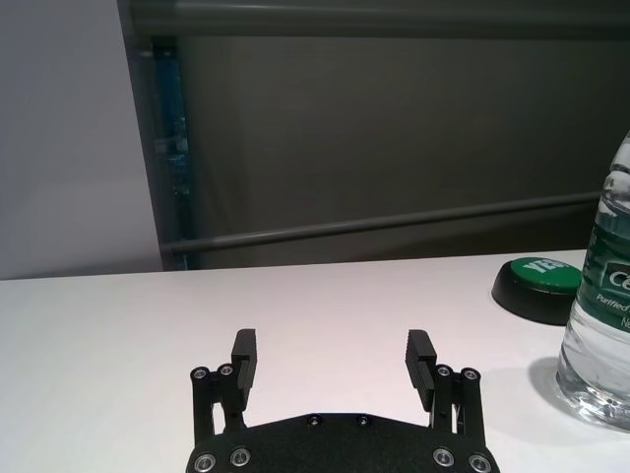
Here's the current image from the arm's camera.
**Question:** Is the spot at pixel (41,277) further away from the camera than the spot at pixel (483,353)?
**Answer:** yep

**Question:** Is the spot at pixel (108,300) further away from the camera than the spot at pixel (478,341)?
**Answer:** yep

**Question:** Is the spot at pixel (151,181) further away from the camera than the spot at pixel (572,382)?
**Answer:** yep

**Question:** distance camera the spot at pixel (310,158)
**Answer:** about 34.1 in

